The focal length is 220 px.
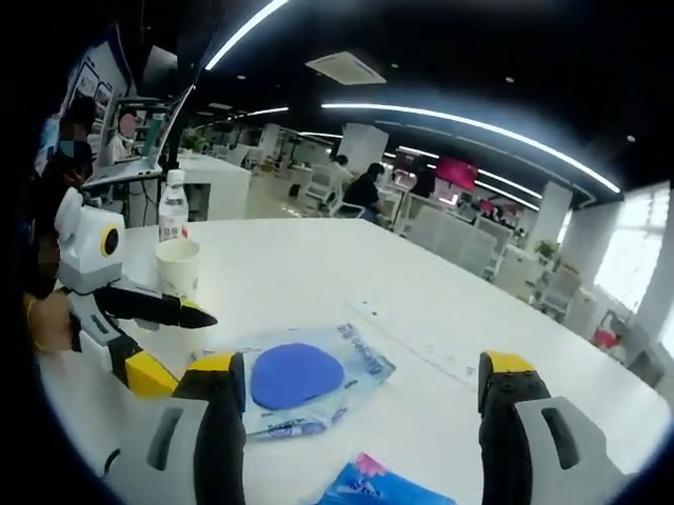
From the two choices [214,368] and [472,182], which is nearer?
[214,368]

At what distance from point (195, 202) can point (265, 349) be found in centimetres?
202.7

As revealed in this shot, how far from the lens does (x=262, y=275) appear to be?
15.88 inches

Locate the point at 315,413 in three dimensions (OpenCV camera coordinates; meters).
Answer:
(-0.043, 0.159, 0.181)

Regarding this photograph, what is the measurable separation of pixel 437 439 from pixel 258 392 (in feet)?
0.673

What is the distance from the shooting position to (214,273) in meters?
0.351

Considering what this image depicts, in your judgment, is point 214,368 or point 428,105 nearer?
point 214,368

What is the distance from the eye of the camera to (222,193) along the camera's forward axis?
65.09 inches

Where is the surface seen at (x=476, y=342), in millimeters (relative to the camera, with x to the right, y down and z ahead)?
(242, 178, 387)

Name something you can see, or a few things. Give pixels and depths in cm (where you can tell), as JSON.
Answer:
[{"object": "water bottle", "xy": [172, 215]}, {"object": "blue packet", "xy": [381, 489]}, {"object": "cup", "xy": [176, 267], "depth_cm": 21.3}, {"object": "thin white strip", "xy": [416, 342], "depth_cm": 35.0}, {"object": "wipes pack", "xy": [300, 379], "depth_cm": 21.0}]

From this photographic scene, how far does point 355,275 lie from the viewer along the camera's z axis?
1.708 feet

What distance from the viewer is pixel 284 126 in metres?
4.344

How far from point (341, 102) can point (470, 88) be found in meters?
2.774

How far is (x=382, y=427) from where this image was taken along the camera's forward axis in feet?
0.626

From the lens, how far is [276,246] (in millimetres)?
534

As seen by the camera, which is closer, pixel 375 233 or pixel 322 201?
pixel 375 233

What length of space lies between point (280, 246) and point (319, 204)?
2.995m

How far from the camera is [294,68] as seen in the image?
2.883m
